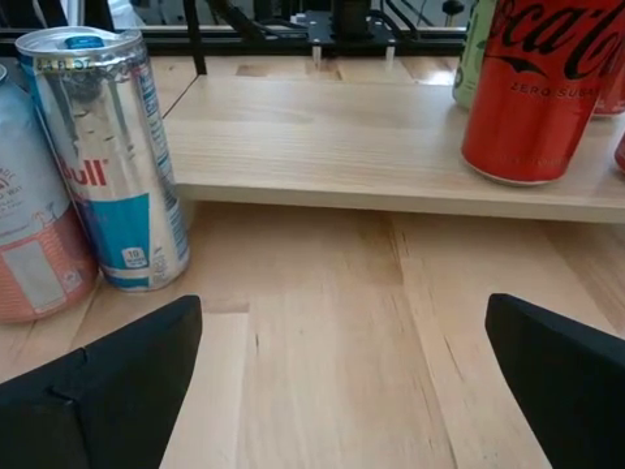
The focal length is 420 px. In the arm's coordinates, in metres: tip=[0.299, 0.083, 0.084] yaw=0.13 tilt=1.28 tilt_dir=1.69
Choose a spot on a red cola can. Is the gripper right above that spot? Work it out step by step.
Red cola can: at (554, 44)
Where the gripper would land: below the image
Gap right in the image ≈ 0.109 m
Gap up in the image ≈ 0.144 m
Image right, in the arm's axes = (cos(yaw), sin(yaw)) = (cos(0.13), sin(0.13)) = (0.992, 0.130)
Image up, in the arm's axes = (-sin(yaw), cos(yaw)) = (-0.130, 0.992)
Move = gap right * image right + gap up * image up = 0.109 * (0.992, 0.130) + 0.144 * (-0.130, 0.992) = (0.089, 0.157) m
New position = tip + move = (0.299, 0.083) + (0.089, 0.157) = (0.388, 0.240) m
Distance to move = sqrt(0.089^2 + 0.157^2) = 0.180 m
Lined up (within 0.02 m)? 0.180 >= 0.02, so no
